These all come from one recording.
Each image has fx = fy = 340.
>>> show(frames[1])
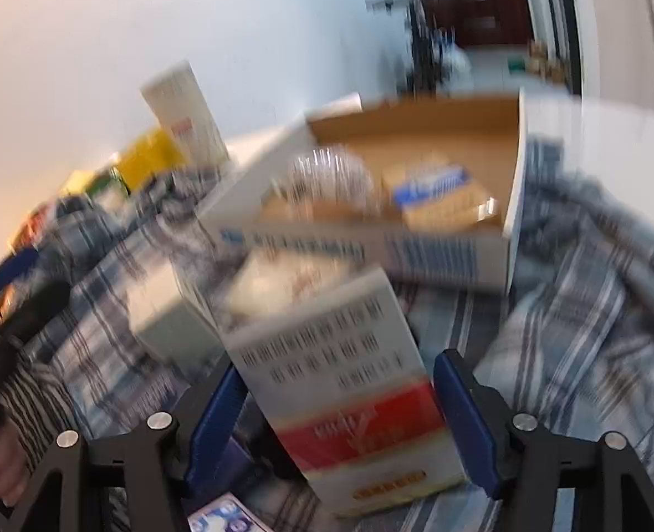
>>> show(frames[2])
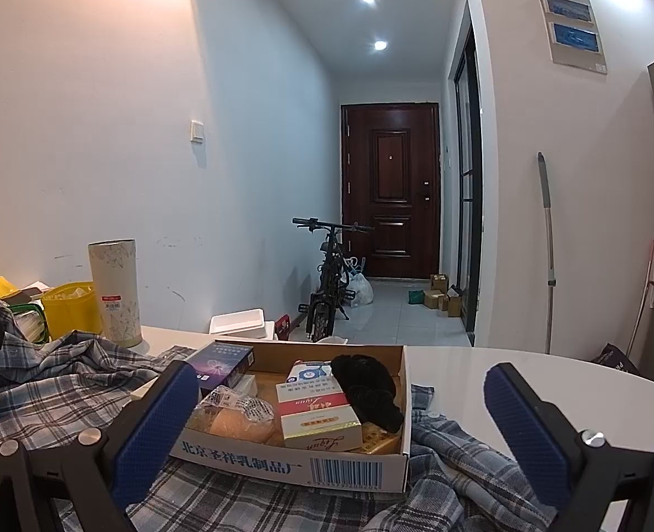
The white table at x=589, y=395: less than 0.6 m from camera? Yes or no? Yes.
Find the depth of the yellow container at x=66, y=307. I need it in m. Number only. 0.431
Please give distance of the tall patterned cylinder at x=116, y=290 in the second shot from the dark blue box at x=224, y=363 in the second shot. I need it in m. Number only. 0.256
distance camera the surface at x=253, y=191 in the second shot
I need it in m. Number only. 1.909
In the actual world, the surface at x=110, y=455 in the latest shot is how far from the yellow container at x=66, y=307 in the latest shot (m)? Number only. 0.531
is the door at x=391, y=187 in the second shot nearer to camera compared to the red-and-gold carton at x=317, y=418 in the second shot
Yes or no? No.
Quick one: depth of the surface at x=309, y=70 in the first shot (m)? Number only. 1.413
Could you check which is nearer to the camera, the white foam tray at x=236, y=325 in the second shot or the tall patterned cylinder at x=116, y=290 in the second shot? tall patterned cylinder
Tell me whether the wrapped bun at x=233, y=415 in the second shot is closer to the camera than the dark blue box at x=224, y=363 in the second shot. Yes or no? Yes.
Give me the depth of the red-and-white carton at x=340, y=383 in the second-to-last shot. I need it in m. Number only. 0.098
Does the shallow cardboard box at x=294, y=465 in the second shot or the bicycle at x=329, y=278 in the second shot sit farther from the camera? bicycle
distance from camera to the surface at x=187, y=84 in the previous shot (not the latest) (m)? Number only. 0.406
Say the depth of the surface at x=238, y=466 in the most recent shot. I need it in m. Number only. 0.222
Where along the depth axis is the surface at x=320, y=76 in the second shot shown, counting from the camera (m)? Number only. 3.058
